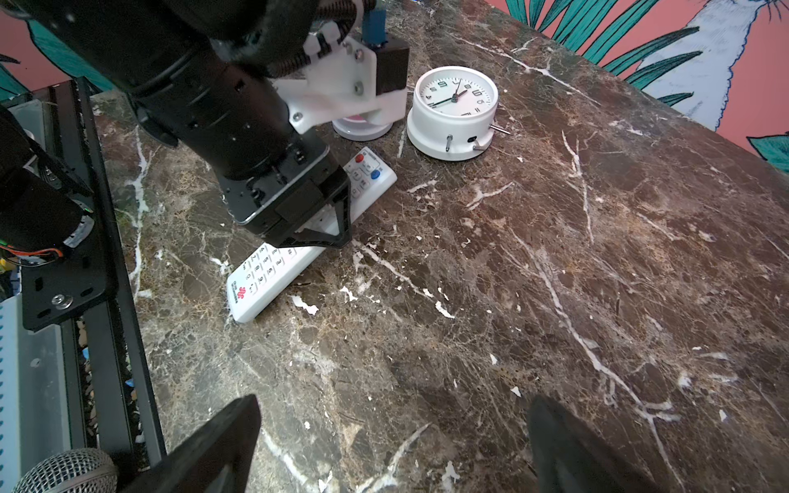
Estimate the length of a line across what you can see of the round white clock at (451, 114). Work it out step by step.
Real size ≈ 12.2 cm
Opposite edges: (445, 160), (458, 66)
Apparent size = √((458 - 445)² + (160 - 66)²) = 95 px
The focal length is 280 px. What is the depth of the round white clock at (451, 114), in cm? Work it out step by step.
Distance from the camera = focal length × real size / apparent size = 280 × 12.2 / 95 = 36.0 cm
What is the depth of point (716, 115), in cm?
39.9
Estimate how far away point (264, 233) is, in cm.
16.6
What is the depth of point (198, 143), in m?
0.139
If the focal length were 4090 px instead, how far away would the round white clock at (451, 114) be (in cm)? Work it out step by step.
Distance from the camera = focal length × real size / apparent size = 4090 × 12.2 / 95 = 525.2 cm
